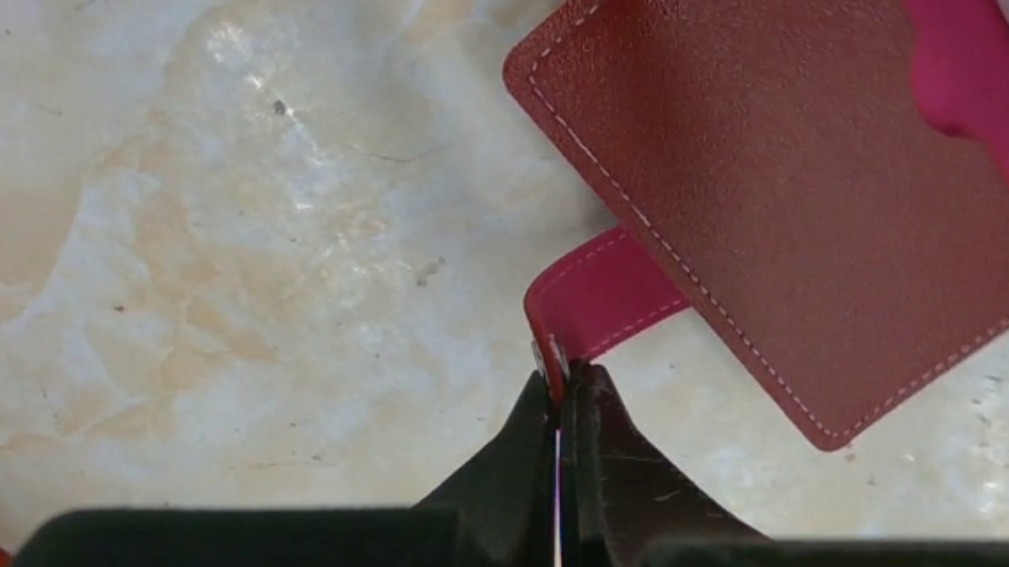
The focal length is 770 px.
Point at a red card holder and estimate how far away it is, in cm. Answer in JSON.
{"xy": [823, 221], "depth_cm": 13.6}
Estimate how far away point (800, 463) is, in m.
0.193
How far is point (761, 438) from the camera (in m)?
0.189
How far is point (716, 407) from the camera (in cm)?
18.4
